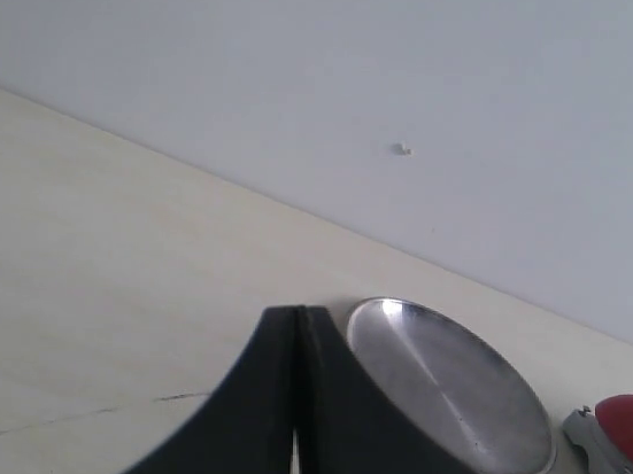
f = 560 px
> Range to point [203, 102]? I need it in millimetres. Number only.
649
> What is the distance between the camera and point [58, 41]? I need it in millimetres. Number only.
615
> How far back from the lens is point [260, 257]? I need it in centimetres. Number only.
57.7
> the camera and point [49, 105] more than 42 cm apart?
Yes
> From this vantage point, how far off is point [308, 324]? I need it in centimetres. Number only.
10.7
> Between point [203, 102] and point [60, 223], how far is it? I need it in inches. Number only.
9.4
